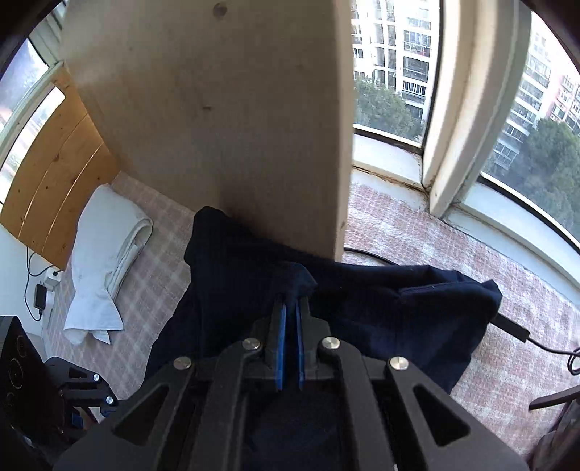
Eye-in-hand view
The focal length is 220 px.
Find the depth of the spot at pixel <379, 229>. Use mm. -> 199 mm
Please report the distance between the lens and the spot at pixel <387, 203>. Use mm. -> 207 mm
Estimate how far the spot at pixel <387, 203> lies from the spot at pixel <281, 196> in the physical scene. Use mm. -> 126 mm
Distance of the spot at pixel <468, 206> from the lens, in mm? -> 171 mm
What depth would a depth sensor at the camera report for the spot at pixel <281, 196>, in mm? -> 135 mm
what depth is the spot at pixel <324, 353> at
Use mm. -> 75 mm
